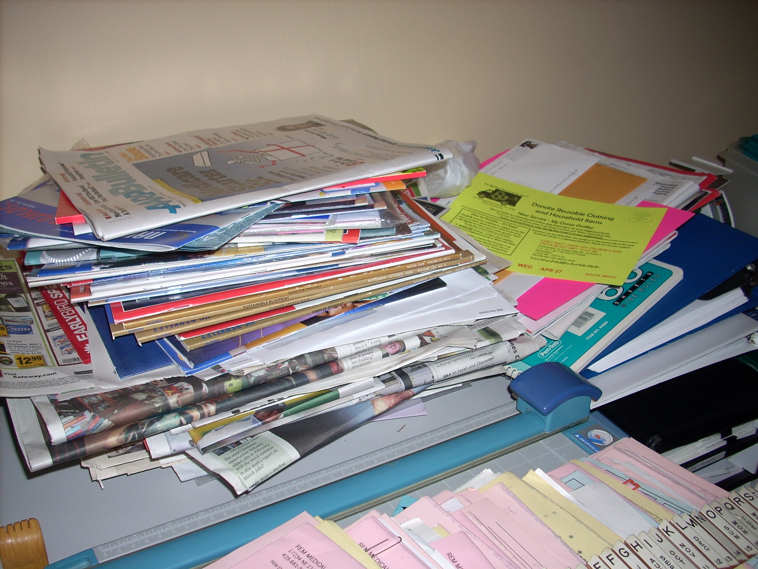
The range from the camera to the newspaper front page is 604 millimeters.
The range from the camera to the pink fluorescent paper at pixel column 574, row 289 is 679 millimeters.
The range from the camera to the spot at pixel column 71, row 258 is 536 millimeters.
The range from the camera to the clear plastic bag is 786 millimeters.
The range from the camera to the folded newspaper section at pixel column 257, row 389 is 551 millimeters.
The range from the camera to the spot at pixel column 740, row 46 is 1046 millimeters.
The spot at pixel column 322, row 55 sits 788 millimeters from the camera.
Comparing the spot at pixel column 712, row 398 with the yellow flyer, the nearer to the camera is the spot at pixel column 712, row 398.
